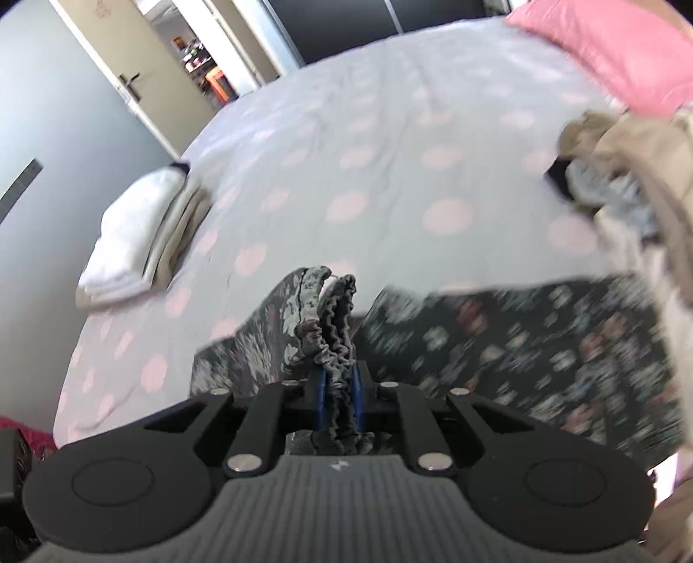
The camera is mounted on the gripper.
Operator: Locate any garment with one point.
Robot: (520, 347)
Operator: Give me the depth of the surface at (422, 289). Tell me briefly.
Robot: It's about 37.9cm away.
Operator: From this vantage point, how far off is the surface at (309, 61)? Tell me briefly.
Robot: I'd say 195.5cm.
